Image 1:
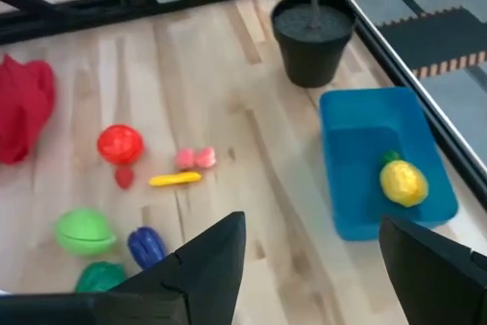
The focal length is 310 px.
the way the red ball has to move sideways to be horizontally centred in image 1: right.
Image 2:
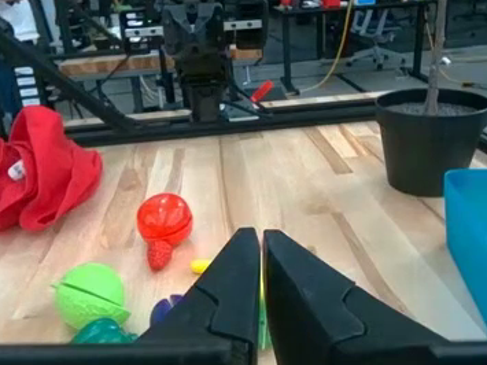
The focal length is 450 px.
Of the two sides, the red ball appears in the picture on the left.
